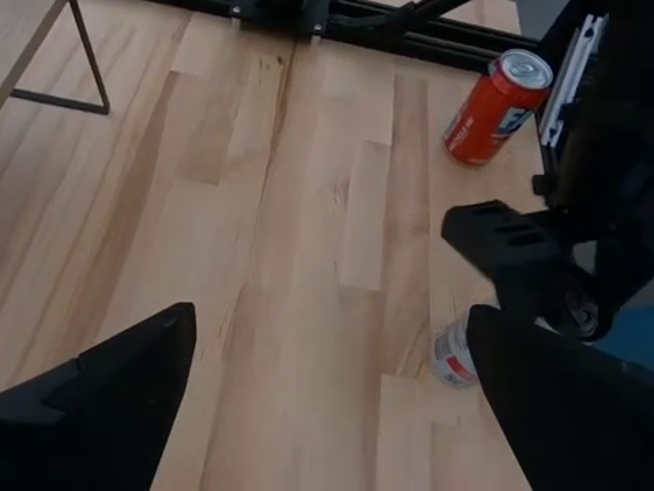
Q1. Which is closer: the point at <72, 63>, the point at <0, 175>?
A) the point at <72, 63>
B) the point at <0, 175>
A1. B

Q2. From where the camera is, is the point at <211, 360> the more distant one compared to the point at <532, 145>?
A) Yes
B) No
A2. B

Q3. Nearer to camera: the point at <108, 21>, or the point at <279, 224>?
A) the point at <108, 21>
B) the point at <279, 224>
A3. B

Q4. i need the depth for the point at <380, 390>
A) 397mm
B) 256mm
A4. A

Q5. Please compute the straight-line distance between the point at <108, 21> and the point at <72, 63>.
A) 25mm
B) 85mm
C) 38mm
D) 57mm
A5. B

